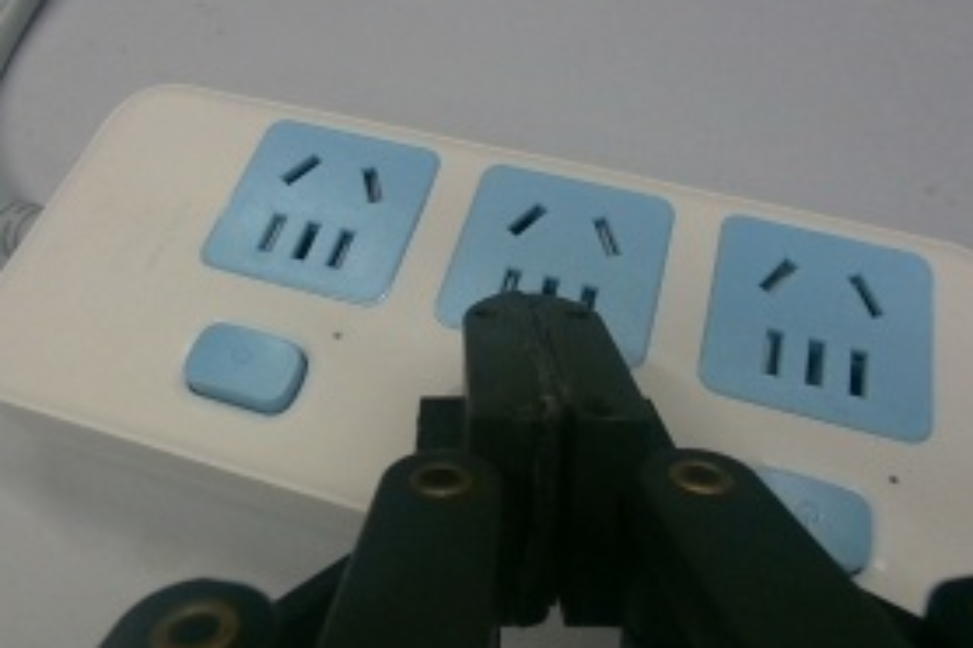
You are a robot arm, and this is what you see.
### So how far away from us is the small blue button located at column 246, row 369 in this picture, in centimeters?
around 11.7 cm

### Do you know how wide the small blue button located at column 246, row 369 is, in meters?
around 0.013 m

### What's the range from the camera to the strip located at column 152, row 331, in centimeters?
around 12.3 cm

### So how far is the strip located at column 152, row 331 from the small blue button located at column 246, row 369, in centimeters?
around 1.9 cm

